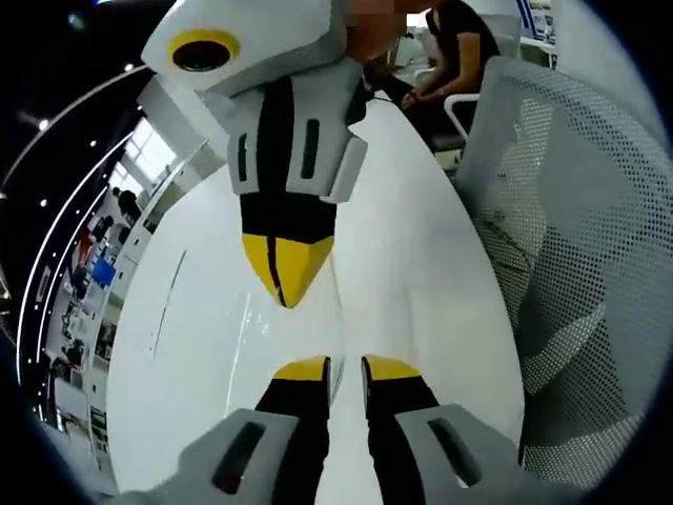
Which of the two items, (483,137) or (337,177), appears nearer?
(337,177)

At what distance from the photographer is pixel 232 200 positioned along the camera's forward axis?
0.496 metres

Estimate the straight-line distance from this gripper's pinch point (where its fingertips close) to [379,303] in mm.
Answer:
86

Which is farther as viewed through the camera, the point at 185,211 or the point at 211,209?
the point at 185,211

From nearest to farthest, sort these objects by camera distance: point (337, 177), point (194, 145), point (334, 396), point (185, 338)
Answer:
point (337, 177) < point (334, 396) < point (185, 338) < point (194, 145)

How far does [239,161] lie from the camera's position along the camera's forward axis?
0.111 m

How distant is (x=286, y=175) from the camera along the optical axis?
115 mm

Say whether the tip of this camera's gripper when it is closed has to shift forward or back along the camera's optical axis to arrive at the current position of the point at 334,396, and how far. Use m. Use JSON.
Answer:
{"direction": "forward", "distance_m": 0.042}

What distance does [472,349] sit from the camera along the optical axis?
143 millimetres

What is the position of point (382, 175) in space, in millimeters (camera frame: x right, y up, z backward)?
(59, 113, -307)

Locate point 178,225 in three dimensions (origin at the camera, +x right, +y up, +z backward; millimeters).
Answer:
(-604, 100, -654)

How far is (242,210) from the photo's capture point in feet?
0.402

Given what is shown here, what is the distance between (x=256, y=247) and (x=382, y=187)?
0.699ft

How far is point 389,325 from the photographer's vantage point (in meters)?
0.185

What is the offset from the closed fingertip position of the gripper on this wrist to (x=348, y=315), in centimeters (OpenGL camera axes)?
(0.9, -0.9, -8.4)

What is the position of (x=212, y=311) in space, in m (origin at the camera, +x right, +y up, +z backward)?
(-0.200, -0.092, -0.295)

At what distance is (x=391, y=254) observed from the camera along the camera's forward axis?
0.227 m

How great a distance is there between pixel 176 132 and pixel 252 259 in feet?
17.376

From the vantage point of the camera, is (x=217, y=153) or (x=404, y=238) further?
(x=217, y=153)

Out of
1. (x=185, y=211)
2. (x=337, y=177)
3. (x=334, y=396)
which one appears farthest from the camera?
(x=185, y=211)

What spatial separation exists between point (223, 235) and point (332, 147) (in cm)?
40.6

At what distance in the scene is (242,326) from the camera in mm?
255

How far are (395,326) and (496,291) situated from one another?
0.317ft

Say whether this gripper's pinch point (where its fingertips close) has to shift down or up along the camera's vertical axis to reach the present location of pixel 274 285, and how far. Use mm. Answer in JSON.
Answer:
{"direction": "up", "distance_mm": 30}

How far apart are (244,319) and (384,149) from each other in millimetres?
339

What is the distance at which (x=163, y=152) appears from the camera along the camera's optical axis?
3.554m

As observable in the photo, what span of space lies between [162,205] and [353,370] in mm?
3520
